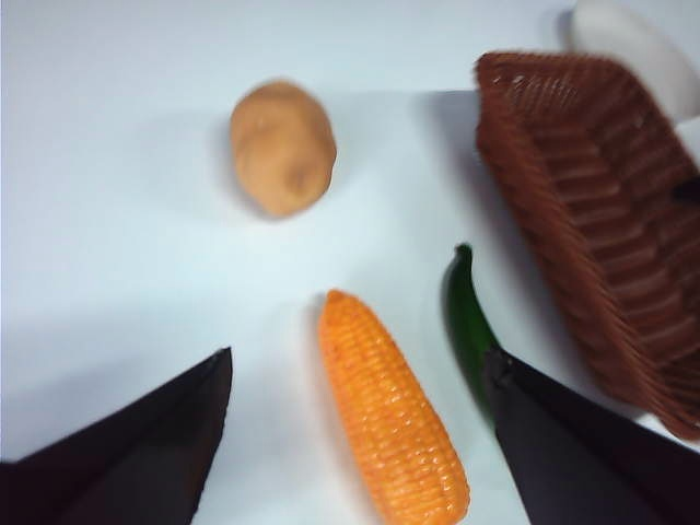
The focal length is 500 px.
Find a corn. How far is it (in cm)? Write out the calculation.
Position in the image: (389, 415)
Opposite edges: (343, 430), (424, 393)
Apparent span = √((424 − 343)² + (430 − 393)²) = 89 px
Physical span ≈ 4.4 cm
Depth = focal length × physical span ÷ apparent span = 500 × 4.4 ÷ 89 = 24.7 cm
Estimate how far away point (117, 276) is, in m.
0.277
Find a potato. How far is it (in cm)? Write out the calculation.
Position in the image: (283, 146)
Opposite edges: (265, 84), (299, 212)
Apparent span = √((299 − 265)² + (212 − 84)²) = 132 px
Physical span ≈ 8.1 cm
Depth = focal length × physical span ÷ apparent span = 500 × 8.1 ÷ 132 = 30.7 cm
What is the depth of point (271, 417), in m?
0.273
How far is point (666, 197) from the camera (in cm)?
40.8
